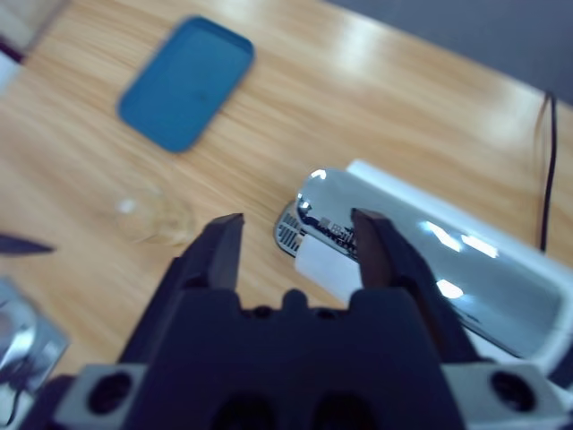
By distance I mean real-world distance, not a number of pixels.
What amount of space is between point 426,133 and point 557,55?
1.495m

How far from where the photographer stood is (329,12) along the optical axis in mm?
459

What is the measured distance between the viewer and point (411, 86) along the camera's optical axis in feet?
1.380

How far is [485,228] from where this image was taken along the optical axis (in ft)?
0.590

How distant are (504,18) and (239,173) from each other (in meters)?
1.708

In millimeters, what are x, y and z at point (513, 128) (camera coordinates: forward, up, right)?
(393, 148, 329)

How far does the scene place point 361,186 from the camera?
0.179m

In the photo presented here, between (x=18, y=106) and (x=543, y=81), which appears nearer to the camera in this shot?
(x=18, y=106)

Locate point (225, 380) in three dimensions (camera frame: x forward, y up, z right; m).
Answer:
(0.044, -0.025, -0.011)

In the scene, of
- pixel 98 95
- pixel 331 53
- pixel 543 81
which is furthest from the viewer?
pixel 543 81

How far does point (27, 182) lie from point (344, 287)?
1.982 feet

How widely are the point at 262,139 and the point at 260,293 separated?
0.800 ft

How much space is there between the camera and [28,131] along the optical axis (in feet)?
1.608

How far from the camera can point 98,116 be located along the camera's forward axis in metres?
0.476

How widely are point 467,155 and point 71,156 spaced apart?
659 mm

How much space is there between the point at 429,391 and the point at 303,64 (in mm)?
505

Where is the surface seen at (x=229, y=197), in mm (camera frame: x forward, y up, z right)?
(422, 48, -102)

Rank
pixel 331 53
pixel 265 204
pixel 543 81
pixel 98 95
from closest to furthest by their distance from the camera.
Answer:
pixel 265 204 → pixel 331 53 → pixel 98 95 → pixel 543 81

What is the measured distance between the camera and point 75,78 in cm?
49.8

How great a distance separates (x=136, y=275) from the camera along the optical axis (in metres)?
0.415

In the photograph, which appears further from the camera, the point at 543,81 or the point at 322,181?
the point at 543,81

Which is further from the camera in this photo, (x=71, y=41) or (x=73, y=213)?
(x=71, y=41)

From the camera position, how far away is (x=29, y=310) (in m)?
0.407
